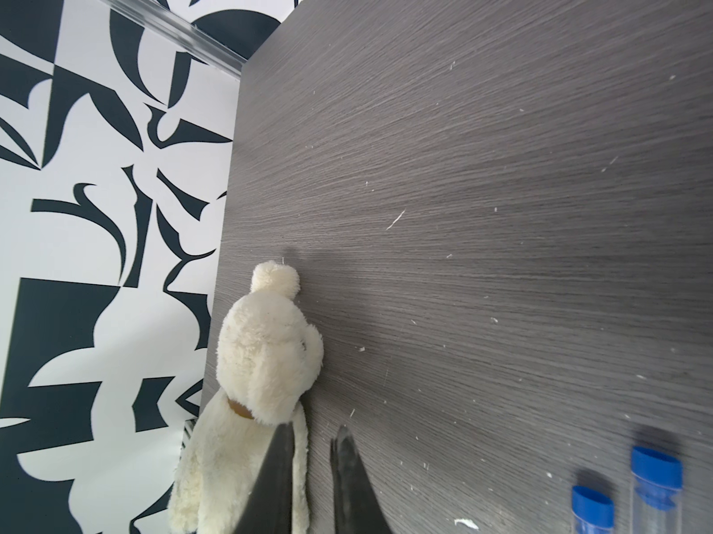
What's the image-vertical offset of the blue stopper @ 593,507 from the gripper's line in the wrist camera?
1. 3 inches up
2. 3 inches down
2
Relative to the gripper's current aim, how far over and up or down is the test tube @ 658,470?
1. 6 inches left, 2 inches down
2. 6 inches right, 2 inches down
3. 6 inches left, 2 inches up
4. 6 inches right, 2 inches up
2
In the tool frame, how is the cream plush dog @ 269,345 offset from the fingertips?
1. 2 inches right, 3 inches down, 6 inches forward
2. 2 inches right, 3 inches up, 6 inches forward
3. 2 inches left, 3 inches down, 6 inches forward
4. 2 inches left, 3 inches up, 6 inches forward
3
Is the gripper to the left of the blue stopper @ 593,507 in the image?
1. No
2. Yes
2
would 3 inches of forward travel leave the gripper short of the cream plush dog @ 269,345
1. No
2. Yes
2
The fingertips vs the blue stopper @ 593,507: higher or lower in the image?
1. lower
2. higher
2
